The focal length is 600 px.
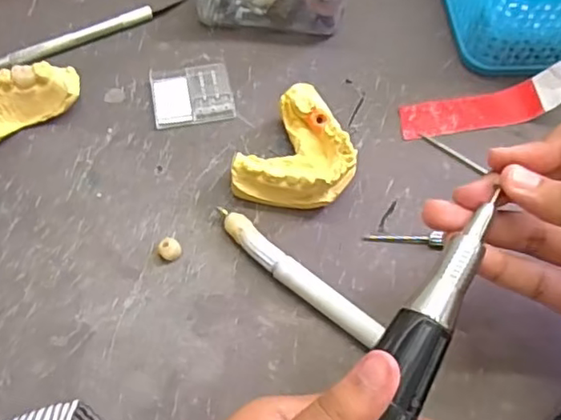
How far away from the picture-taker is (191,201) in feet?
0.996

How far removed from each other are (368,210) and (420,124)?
0.060 meters

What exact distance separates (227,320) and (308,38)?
0.173 m

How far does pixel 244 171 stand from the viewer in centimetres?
28.9

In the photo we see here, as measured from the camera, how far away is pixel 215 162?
1.033 feet

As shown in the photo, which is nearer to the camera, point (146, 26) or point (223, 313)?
point (223, 313)

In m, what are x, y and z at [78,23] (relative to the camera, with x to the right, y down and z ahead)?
(-0.122, -0.113, 0.350)

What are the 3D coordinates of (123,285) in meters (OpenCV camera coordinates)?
(-0.075, 0.036, 0.282)

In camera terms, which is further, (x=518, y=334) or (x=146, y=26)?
(x=146, y=26)

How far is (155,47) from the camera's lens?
34.4 centimetres

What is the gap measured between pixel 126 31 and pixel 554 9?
228mm

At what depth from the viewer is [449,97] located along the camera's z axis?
34.0cm

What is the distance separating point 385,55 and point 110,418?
0.242m

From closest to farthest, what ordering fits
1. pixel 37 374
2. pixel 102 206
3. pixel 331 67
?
1. pixel 37 374
2. pixel 102 206
3. pixel 331 67

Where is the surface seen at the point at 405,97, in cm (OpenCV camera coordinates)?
(6.9, -6.2, 33.8)

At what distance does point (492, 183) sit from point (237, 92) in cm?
14.8

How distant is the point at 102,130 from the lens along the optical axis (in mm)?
317

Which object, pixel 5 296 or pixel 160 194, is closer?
pixel 5 296

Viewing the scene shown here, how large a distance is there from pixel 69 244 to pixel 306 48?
0.174 m

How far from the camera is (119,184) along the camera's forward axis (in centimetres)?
30.4

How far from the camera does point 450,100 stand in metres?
0.336

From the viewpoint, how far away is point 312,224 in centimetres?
30.2

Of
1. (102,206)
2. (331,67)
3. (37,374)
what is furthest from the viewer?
(331,67)
